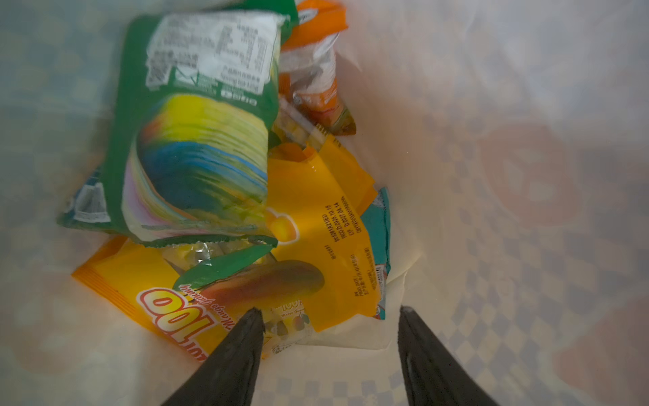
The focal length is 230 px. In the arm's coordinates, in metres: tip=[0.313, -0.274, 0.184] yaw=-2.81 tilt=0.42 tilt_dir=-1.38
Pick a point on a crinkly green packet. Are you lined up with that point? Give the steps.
Crinkly green packet: pixel (196, 140)
Where the gripper would land: (321, 261)
Offset right in the image ≈ -0.057 m
Offset up in the image ≈ 0.073 m
Image right, in the arm's axes = (cos(yaw), sin(yaw)) = (cos(-2.81), sin(-2.81)) = (-0.946, -0.326)
Image up, in the arm's axes = (-sin(yaw), cos(yaw)) = (0.326, -0.946)
Move = offset right × image right + offset up × image up = -0.057 × (-0.946, -0.326) + 0.073 × (0.326, -0.946) = (0.078, -0.050) m
Target = tip + move = (0.313, -0.274) + (0.078, -0.050) = (0.391, -0.324) m
Distance to move = √(0.078² + (-0.050)²) = 0.093 m
Lined up (within 0.02 m)? 0.093 ≥ 0.02, so no
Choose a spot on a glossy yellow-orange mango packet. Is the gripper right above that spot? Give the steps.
Glossy yellow-orange mango packet: pixel (316, 225)
Where the gripper would land: (321, 261)
Offset right in the image ≈ -0.004 m
Offset up in the image ≈ 0.028 m
Image right, in the arm's axes = (cos(yaw), sin(yaw)) = (cos(-2.81), sin(-2.81)) = (-0.946, -0.326)
Image up, in the arm's axes = (-sin(yaw), cos(yaw)) = (0.326, -0.946)
Move = offset right × image right + offset up × image up = -0.004 × (-0.946, -0.326) + 0.028 × (0.326, -0.946) = (0.013, -0.025) m
Target = tip + move = (0.313, -0.274) + (0.013, -0.025) = (0.326, -0.299) m
Distance to move = √(0.013² + (-0.025)²) = 0.028 m
Lined up (within 0.02 m)? 0.028 ≥ 0.02, so no
